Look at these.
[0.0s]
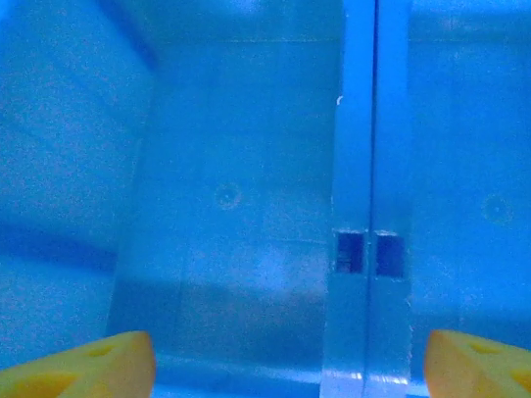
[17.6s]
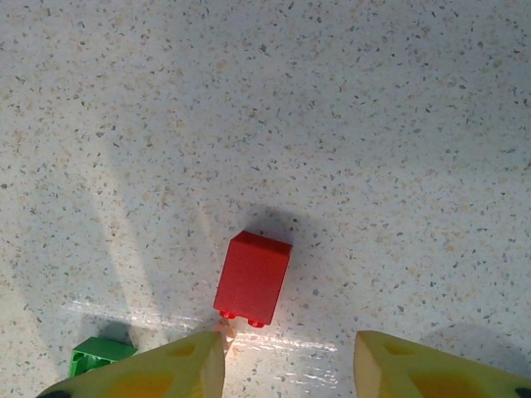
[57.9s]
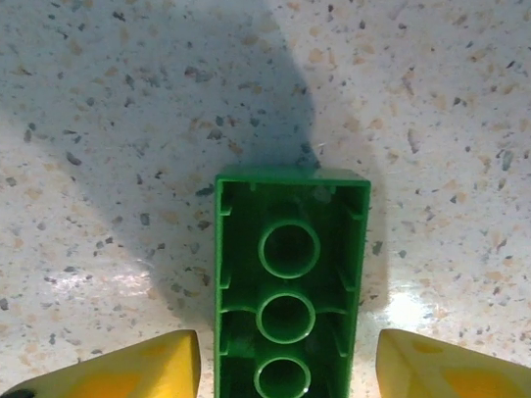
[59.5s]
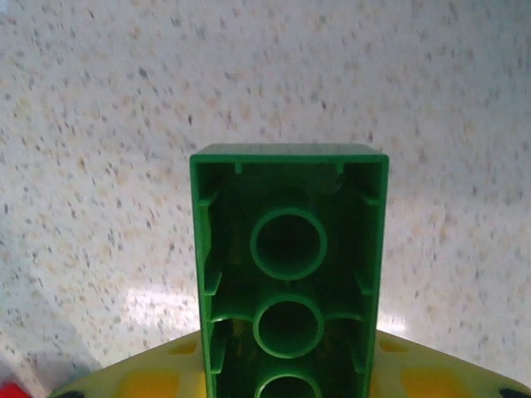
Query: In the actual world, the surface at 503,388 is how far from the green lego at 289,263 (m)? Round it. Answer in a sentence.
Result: I'd say 0.04 metres.
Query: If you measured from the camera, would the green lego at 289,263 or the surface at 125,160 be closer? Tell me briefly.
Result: Should be the green lego at 289,263.
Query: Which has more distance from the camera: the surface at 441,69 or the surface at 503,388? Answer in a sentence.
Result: The more distant is the surface at 441,69.
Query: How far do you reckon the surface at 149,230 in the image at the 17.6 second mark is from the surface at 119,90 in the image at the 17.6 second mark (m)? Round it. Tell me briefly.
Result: Around 0.09 metres.
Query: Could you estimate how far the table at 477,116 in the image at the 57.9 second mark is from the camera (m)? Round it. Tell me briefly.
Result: About 0.10 metres from the camera.
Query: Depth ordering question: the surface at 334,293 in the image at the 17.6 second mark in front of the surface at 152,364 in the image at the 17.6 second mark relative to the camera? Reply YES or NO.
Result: NO
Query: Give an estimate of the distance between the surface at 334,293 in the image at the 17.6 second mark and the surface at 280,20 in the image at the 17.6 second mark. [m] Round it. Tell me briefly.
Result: Best guess: 0.16 metres.
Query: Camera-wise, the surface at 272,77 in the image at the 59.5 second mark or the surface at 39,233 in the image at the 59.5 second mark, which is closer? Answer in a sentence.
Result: That's the surface at 272,77 in the image at the 59.5 second mark.
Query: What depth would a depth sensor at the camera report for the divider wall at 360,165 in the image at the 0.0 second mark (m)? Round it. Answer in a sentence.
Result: Its depth is about 0.11 metres.
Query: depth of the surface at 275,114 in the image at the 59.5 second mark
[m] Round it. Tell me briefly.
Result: 0.17 metres or so.
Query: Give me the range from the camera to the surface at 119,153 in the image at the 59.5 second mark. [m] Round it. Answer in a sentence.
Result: It's roughly 0.18 metres from the lens.
